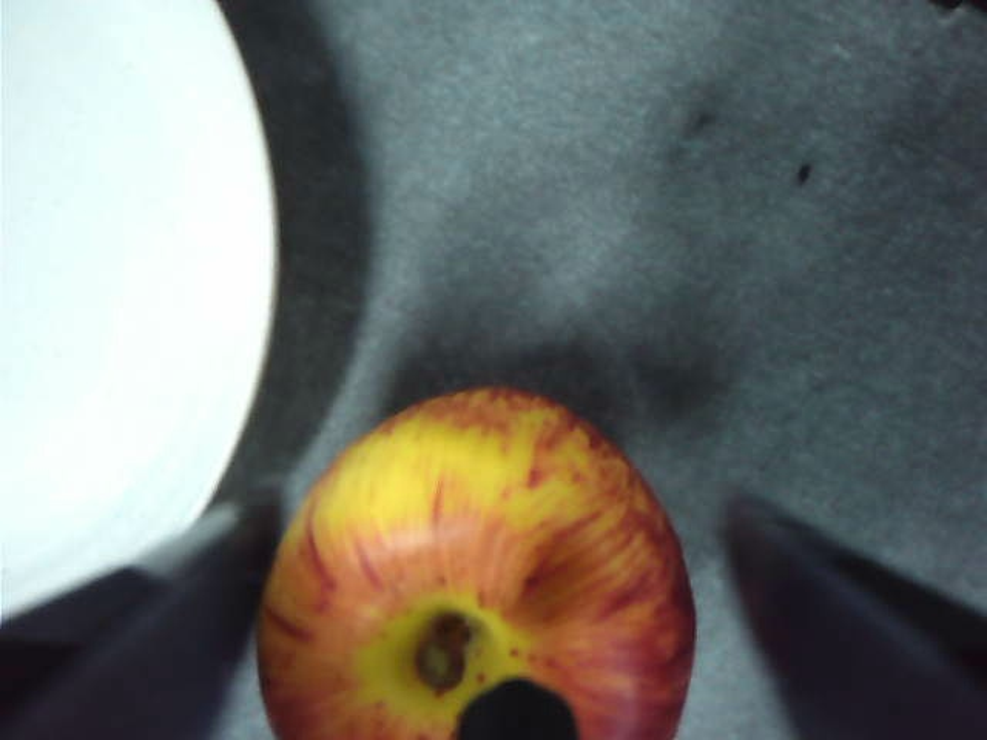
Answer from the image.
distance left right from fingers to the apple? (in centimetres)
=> Best guess: 0.3 cm left.
